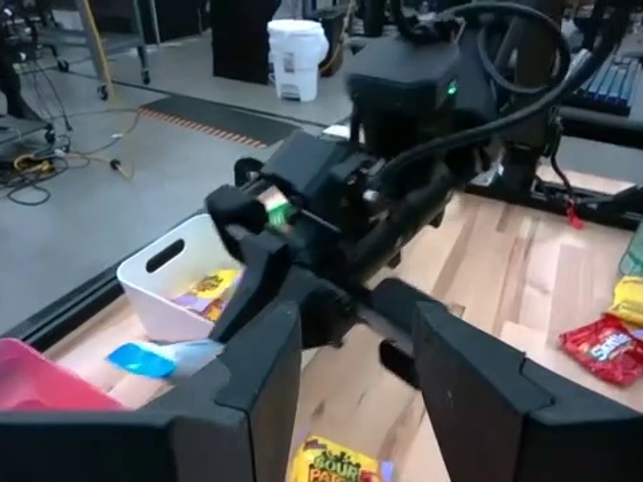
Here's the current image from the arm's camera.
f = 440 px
**From this vantage point, how far off is the yellow packet at (335, 461)? (Unit: inches) Format: JSON**
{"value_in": 13.1}

